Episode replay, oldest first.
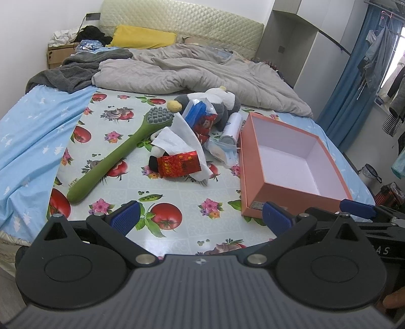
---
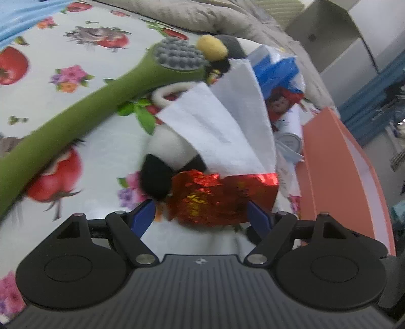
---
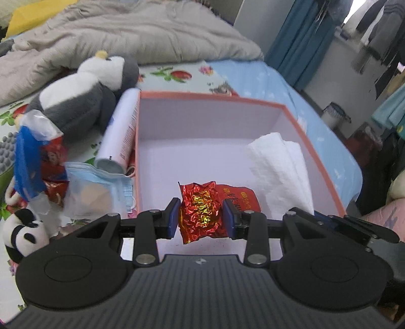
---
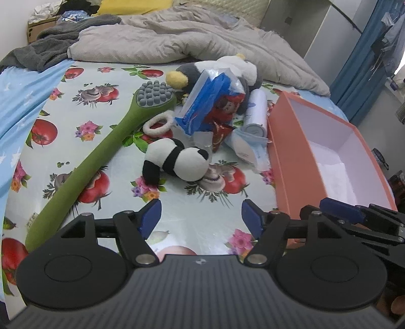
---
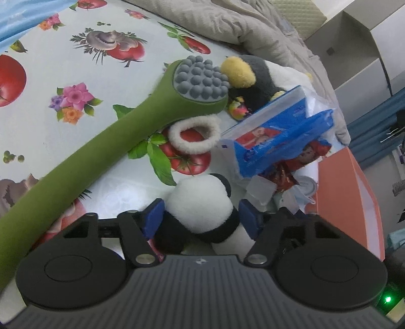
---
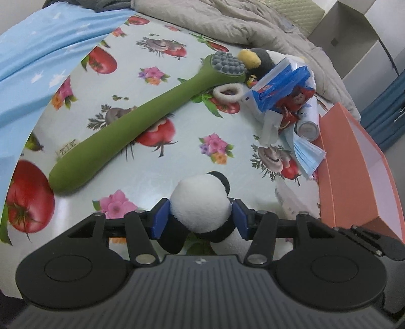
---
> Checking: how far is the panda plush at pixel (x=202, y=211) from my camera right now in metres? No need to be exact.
0.13
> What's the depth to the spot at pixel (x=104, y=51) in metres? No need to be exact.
0.28
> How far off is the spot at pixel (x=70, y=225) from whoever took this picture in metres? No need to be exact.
0.15
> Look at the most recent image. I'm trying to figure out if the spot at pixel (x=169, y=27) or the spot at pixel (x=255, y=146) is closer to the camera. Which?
spot at pixel (x=255, y=146)
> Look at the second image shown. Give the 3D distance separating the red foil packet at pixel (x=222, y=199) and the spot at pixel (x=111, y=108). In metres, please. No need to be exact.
0.15
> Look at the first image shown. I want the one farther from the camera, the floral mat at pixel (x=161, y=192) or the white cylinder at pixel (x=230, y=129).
white cylinder
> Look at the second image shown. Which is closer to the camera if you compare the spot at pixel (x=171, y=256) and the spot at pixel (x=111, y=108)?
spot at pixel (x=171, y=256)
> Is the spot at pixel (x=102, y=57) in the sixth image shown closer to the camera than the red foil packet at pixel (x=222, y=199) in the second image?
No
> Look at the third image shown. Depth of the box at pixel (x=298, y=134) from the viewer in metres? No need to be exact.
0.34
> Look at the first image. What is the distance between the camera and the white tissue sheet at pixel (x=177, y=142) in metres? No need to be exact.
0.49
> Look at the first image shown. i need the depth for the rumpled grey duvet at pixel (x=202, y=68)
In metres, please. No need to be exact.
0.89
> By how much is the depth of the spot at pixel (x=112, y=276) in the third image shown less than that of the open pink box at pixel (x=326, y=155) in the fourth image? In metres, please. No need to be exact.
0.45
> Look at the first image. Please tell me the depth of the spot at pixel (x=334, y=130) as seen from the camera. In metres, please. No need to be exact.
2.08
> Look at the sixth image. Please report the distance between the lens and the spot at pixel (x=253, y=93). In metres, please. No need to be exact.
0.32
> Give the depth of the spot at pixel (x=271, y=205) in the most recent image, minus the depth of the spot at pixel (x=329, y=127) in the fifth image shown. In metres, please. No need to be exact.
0.09
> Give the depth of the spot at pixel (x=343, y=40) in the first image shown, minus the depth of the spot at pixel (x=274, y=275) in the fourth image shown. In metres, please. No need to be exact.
1.41
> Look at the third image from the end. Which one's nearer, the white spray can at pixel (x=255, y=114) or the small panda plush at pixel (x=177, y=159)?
small panda plush
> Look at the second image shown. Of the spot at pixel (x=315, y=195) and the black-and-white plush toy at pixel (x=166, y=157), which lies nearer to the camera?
black-and-white plush toy at pixel (x=166, y=157)
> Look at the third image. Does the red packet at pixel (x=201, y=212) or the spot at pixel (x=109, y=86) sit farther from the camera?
spot at pixel (x=109, y=86)
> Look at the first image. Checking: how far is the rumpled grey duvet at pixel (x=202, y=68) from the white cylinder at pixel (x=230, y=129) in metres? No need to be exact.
0.45
